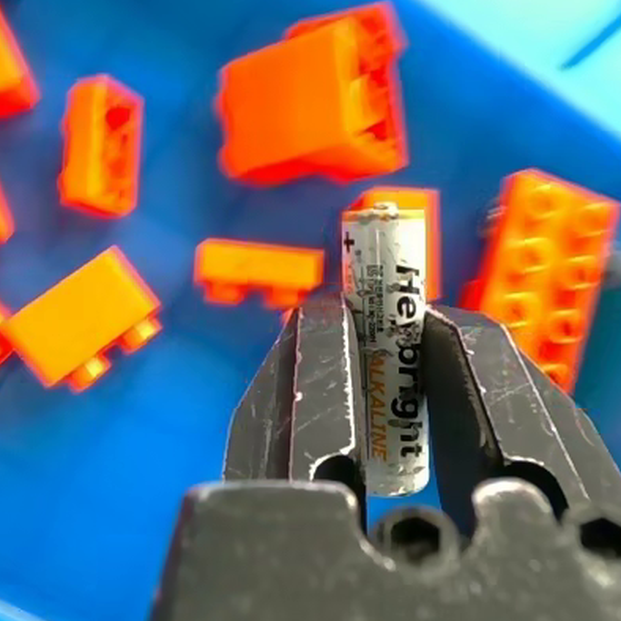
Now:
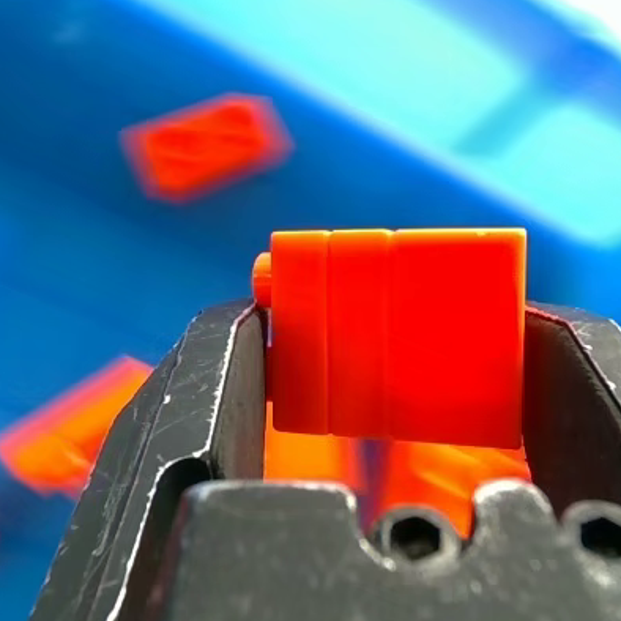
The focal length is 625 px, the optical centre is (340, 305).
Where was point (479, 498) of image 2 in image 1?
on the gripper
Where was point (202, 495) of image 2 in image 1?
on the gripper
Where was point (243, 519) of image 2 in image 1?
on the gripper
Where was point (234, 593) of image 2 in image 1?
on the gripper
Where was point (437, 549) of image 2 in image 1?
on the gripper
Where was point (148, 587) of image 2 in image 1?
on the gripper
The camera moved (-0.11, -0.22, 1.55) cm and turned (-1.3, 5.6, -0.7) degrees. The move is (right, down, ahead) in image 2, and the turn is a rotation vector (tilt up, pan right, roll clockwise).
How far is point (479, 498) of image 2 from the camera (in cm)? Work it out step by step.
Match in image 1: it moves with the camera, so can't triangulate
Depth by eye ≈ 6.2 cm
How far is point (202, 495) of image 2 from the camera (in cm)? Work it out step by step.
Match in image 1: it moves with the camera, so can't triangulate
Depth by eye ≈ 6.0 cm
